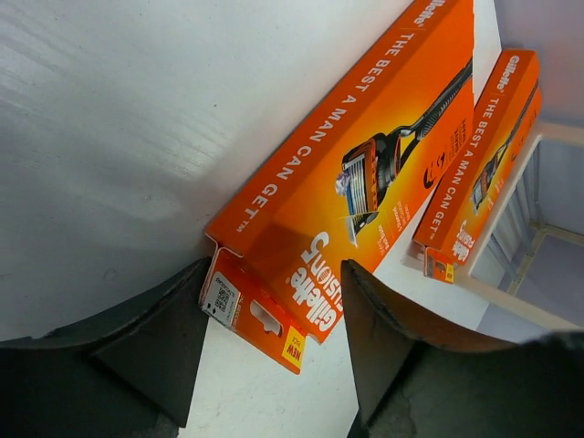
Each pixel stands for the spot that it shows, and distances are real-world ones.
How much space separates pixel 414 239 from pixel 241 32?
0.234 m

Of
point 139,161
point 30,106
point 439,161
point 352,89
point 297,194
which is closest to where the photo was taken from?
point 30,106

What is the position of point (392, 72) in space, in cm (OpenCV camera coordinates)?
(4.5, -6.6, 15.7)

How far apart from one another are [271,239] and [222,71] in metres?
0.063

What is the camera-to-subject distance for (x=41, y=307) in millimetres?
111

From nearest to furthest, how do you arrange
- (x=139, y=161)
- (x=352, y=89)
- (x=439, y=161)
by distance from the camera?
(x=139, y=161)
(x=352, y=89)
(x=439, y=161)

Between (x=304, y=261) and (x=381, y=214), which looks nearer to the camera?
(x=304, y=261)

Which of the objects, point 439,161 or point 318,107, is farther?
point 439,161

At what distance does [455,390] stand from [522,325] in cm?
84.5

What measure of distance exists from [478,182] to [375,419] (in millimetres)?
266

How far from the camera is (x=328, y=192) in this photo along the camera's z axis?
153mm

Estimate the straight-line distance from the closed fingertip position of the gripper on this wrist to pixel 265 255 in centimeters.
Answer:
1.2

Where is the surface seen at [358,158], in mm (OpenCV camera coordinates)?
(30, -29, 159)

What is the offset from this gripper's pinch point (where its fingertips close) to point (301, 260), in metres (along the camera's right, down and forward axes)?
(0.010, -0.001, 0.009)

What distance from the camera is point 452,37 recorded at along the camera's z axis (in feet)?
0.579

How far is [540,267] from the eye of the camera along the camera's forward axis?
717 mm

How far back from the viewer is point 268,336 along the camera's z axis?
17.0 cm

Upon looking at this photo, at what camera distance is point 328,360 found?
277 mm

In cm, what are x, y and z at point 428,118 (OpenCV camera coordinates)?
(7.4, -5.6, 19.1)

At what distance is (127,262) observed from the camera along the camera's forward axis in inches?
4.96

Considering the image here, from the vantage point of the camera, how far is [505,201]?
0.365 m

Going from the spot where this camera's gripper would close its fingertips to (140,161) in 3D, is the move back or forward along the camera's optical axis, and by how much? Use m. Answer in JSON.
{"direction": "back", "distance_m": 0.033}

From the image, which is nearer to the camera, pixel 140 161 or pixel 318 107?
pixel 140 161

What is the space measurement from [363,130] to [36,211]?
4.79 inches

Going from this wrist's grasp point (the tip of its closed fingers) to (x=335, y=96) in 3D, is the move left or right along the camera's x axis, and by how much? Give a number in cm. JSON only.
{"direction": "right", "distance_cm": 2.5}

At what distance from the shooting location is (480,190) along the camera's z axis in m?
0.313

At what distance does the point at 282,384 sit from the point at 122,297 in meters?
0.147
